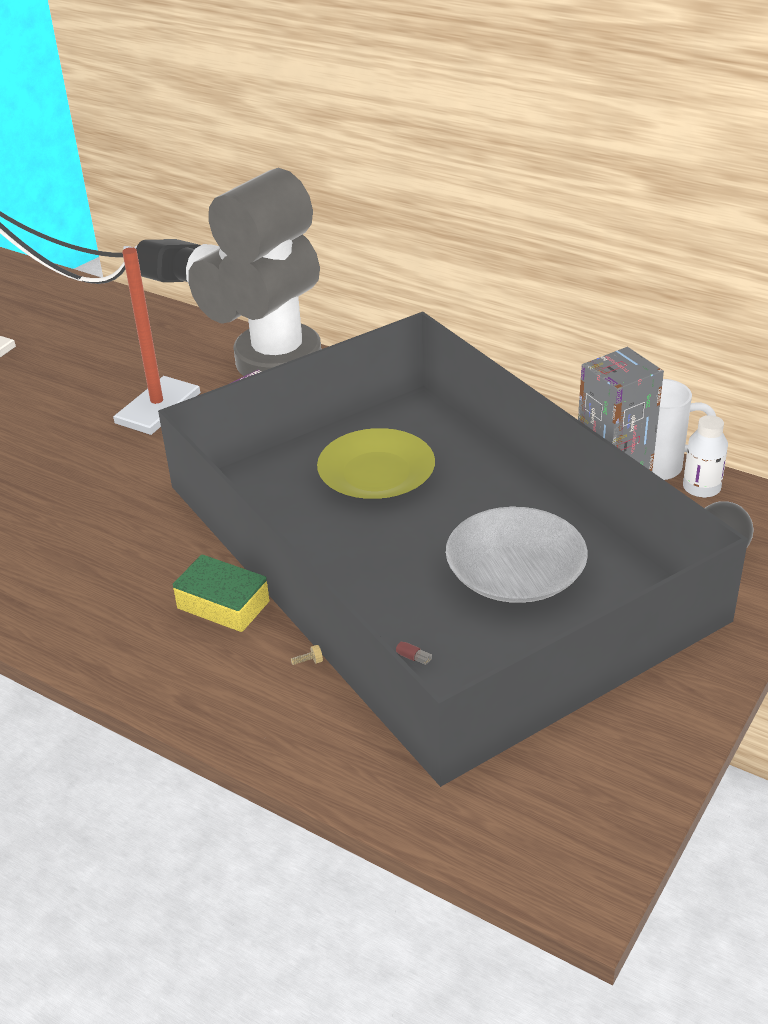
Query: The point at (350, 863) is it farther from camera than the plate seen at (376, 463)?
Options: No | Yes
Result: Yes
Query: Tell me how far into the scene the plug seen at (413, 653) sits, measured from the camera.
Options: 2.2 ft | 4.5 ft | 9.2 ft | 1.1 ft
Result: 4.5 ft
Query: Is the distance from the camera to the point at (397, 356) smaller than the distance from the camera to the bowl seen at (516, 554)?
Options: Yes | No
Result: No
